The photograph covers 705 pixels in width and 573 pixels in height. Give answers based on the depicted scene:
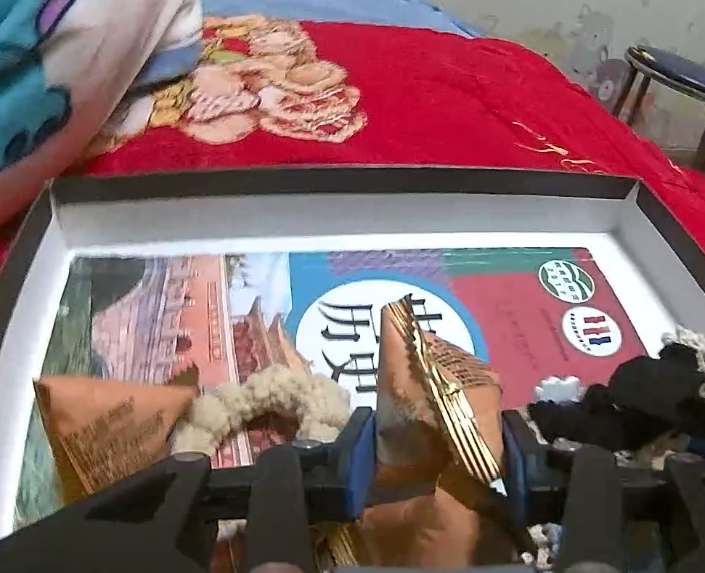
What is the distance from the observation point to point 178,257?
0.802 ft

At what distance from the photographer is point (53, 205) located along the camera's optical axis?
233mm

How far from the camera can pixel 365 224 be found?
10.41 inches

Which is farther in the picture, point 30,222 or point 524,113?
point 524,113

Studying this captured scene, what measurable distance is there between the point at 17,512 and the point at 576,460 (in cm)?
17.6

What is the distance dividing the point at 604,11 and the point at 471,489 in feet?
4.73

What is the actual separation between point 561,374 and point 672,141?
177.2 cm

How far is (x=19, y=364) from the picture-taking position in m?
0.19

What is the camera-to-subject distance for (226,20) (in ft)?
1.73

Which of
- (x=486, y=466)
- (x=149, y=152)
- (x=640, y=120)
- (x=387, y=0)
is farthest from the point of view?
(x=640, y=120)

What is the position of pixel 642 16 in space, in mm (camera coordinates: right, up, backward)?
(780, 766, -1212)

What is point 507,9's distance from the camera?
1099 mm

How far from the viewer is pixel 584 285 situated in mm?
254

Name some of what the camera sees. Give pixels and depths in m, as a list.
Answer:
- red bed (458,98): 0.440 m
- shallow box (342,192): 0.259 m
- printed book (502,294): 0.245 m
- cream scrunchie (269,403): 0.178 m
- brown foil snack packet (436,388): 0.127 m

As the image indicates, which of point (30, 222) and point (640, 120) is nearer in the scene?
point (30, 222)

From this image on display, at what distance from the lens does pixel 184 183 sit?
245 millimetres

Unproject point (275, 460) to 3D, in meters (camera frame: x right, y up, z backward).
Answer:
(-0.015, -0.032, -0.096)

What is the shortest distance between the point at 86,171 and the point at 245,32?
278 mm
